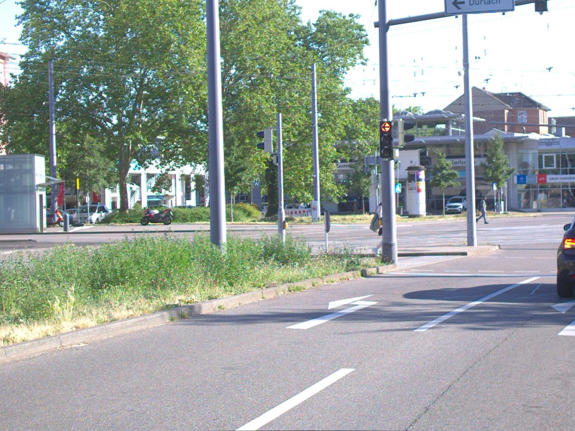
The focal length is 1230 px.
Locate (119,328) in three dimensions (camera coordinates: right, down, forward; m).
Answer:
(-1.75, 1.17, 12.87)

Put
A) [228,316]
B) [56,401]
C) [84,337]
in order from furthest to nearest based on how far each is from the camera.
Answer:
1. [228,316]
2. [84,337]
3. [56,401]

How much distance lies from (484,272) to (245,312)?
946 cm

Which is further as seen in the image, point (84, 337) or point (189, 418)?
point (84, 337)

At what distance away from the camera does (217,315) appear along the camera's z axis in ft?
50.3

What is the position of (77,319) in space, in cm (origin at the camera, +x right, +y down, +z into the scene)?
(-226, 112, 1328)

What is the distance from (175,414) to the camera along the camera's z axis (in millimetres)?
8573

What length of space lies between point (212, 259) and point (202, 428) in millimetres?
10991

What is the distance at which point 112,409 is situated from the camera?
8.69m

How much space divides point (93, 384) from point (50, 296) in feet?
15.0

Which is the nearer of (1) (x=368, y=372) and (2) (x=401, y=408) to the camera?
(2) (x=401, y=408)

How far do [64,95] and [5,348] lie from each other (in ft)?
231

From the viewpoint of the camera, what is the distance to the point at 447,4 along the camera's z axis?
26.7 meters

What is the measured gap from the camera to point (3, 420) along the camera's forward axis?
8.26m

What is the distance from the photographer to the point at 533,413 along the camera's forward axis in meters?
8.56

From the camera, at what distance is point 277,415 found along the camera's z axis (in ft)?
27.8

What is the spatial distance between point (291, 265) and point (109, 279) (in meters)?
5.55

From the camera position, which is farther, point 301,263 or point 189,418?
point 301,263

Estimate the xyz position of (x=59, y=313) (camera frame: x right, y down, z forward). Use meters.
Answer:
(-2.63, 1.12, 14.21)

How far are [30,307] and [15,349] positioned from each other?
15.6 ft

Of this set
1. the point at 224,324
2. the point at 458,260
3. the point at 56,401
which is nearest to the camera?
the point at 56,401

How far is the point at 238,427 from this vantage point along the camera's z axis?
8076 millimetres

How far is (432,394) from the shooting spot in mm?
9406
